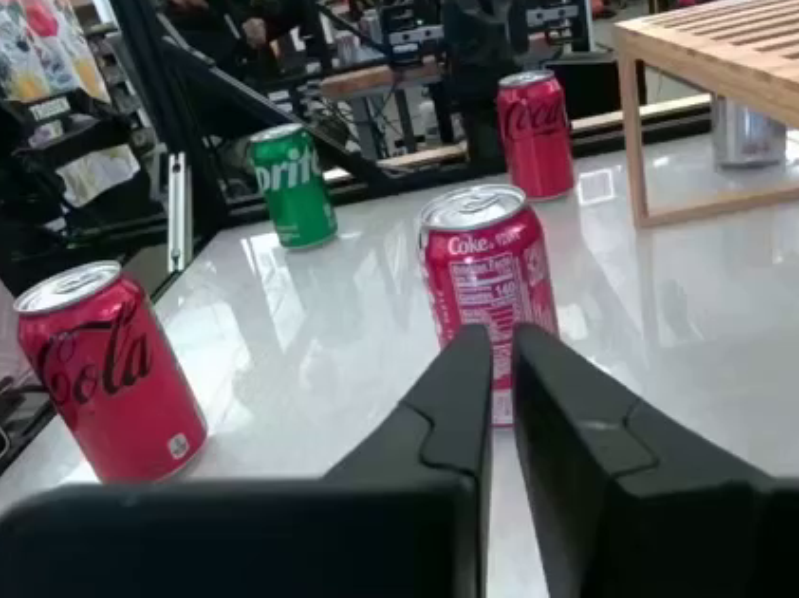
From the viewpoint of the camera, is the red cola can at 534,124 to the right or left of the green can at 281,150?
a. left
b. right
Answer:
b.
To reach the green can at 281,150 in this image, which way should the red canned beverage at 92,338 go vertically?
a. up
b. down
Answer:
a.
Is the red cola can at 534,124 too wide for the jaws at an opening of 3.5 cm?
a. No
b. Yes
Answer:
b.
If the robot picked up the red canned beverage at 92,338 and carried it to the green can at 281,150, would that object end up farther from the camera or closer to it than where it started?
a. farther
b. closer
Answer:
a.
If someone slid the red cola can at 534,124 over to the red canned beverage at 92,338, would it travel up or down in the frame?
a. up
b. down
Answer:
b.
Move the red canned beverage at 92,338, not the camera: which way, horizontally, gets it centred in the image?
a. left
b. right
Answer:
b.
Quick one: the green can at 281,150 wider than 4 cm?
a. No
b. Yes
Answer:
b.
